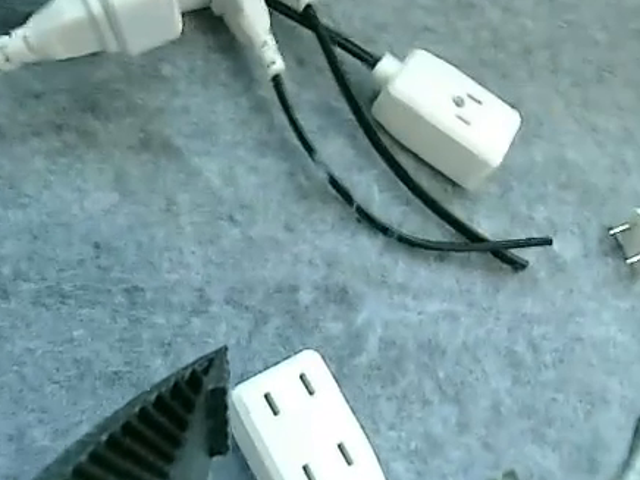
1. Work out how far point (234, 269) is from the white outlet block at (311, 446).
6.8 centimetres.
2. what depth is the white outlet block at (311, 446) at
18.0 centimetres.
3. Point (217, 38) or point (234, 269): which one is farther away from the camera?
Point (217, 38).
